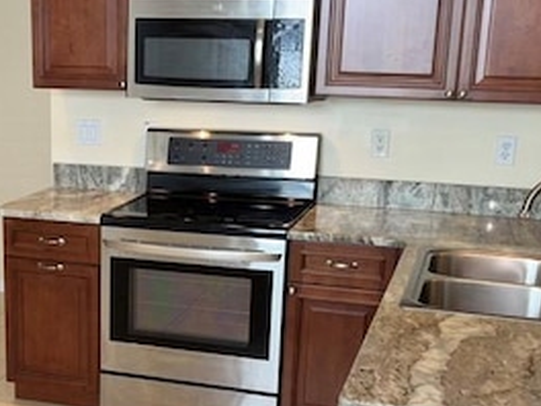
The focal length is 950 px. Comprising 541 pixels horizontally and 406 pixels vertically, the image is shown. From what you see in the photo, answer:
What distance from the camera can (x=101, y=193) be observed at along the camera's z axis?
14.1 feet

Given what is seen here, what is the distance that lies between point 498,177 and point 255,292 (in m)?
1.12

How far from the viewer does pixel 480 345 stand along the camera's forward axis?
2365mm

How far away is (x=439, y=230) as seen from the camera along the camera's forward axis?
374 centimetres

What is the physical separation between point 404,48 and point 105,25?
3.93 feet

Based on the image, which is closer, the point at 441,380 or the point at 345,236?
the point at 441,380

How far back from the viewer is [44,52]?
13.3 feet

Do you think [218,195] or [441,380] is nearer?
[441,380]

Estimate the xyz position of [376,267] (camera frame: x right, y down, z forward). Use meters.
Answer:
(0.38, 0.24, 3.59)

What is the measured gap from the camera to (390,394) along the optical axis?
79.0 inches

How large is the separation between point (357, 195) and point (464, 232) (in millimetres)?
568

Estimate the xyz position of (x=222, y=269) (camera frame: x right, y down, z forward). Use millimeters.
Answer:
(-184, 255, 3674)

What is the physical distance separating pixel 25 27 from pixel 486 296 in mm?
3409

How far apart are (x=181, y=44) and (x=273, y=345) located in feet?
4.14

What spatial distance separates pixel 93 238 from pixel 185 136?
0.67m

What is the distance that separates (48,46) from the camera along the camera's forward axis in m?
4.05

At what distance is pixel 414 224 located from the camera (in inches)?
151

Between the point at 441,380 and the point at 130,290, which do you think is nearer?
the point at 441,380

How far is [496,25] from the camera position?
3.70 metres

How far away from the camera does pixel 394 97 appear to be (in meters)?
3.83

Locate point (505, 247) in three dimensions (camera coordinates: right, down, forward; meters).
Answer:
(0.81, 0.16, 3.52)
